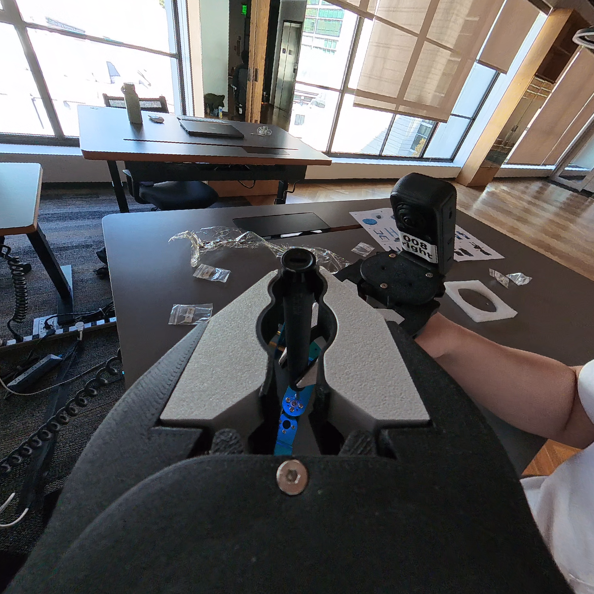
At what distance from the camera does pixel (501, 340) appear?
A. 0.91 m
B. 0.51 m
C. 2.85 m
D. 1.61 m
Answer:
B
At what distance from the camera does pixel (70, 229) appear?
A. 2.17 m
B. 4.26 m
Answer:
A
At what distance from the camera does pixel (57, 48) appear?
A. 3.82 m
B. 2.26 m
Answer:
B
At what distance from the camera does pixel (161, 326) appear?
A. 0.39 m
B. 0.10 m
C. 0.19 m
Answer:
A
